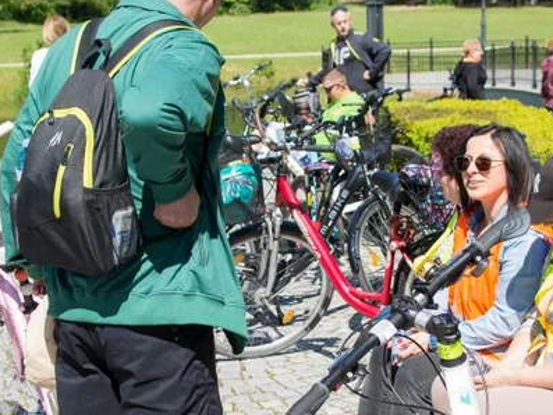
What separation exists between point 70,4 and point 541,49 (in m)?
41.0

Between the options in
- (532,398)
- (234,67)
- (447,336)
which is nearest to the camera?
(447,336)

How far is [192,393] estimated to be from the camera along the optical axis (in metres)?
3.09

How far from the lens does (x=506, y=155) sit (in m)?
4.82

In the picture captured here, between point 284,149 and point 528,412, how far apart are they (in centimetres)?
397

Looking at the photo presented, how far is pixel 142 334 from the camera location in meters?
3.04

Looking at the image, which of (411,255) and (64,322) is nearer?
(64,322)

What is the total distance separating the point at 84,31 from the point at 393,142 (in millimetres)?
7879

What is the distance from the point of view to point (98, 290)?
3.05m

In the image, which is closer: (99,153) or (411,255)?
(99,153)

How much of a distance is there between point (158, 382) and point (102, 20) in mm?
1029

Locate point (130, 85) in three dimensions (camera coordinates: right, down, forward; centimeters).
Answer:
(-38, -32, 294)

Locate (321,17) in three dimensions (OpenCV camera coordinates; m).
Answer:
(3.08, -12.82, 75.73)

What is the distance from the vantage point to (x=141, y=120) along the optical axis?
9.34 feet

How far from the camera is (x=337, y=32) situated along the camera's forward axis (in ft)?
43.8

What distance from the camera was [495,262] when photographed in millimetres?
4561

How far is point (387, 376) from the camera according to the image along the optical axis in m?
4.31

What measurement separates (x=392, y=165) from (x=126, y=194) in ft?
22.4

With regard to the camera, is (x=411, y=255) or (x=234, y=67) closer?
(x=411, y=255)

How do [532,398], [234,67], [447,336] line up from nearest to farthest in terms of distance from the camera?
[447,336]
[532,398]
[234,67]

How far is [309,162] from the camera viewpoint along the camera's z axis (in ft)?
28.9

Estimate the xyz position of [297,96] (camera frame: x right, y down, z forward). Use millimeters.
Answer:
(255, -1294, 13099)

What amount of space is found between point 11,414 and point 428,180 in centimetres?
361
